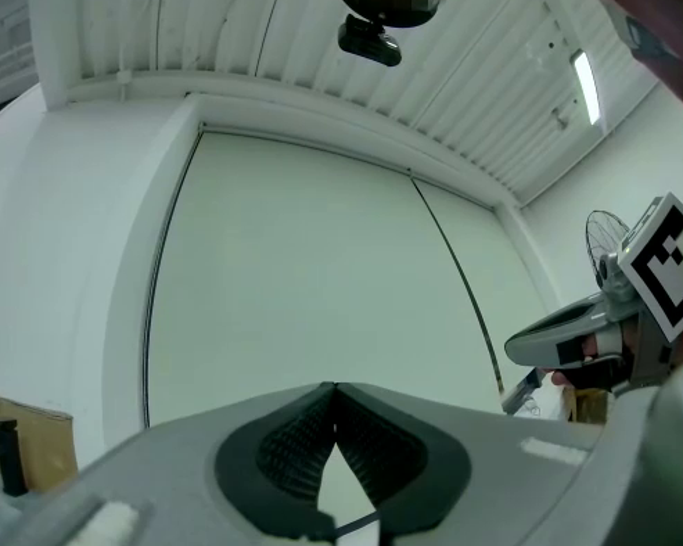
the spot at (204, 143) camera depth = 102.4 cm
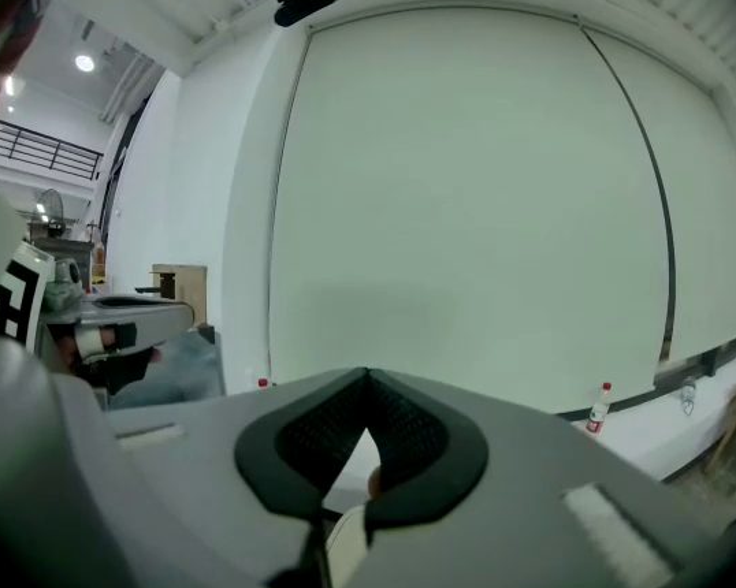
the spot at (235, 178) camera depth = 59.5 cm
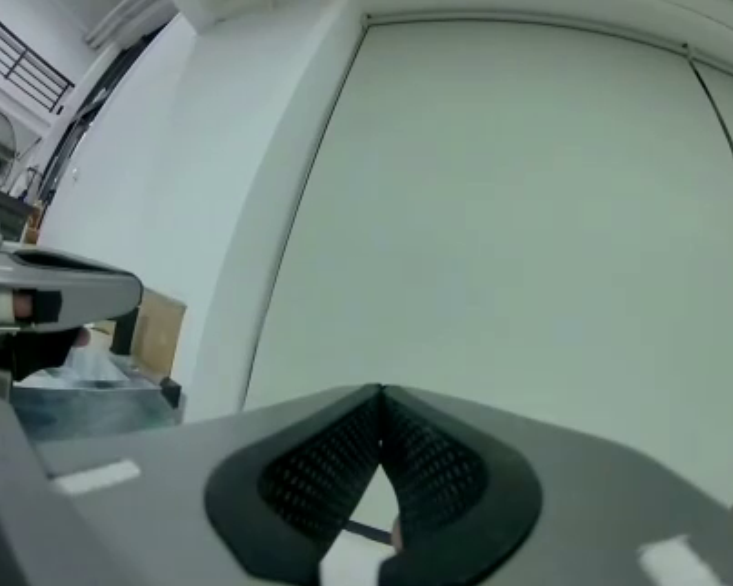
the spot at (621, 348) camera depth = 56.7 cm
